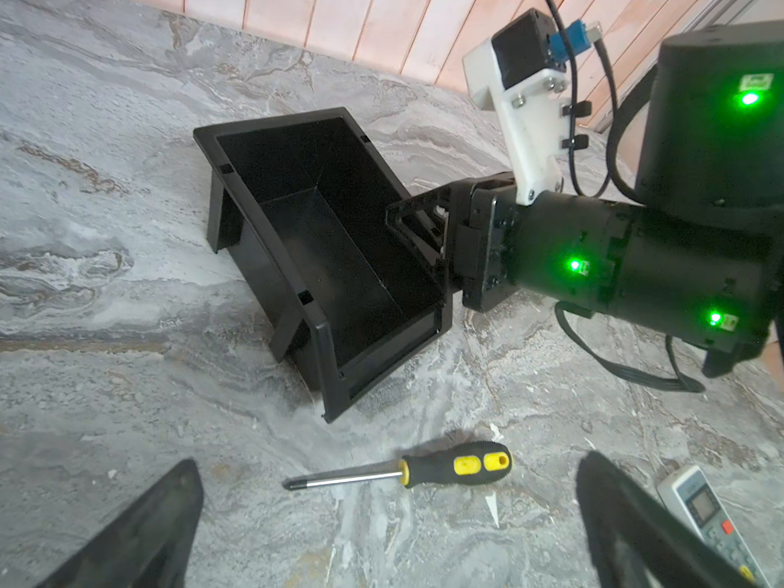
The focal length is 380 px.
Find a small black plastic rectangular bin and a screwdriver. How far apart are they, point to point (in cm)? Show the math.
Small black plastic rectangular bin: at (304, 183), depth ≈ 33.0 cm
Screwdriver: at (476, 463), depth ≈ 25.2 cm
Gap in the image plane ≈ 23.0 cm
Depth gap = 33.0 - 25.2 = 7.8 cm
Distance = √(gap in the image plane² + depth gap²) = √(23.0² + 7.8²) = 24.3 cm
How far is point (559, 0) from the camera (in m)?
0.53
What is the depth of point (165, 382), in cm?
22.2
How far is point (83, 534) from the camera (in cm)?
17.7
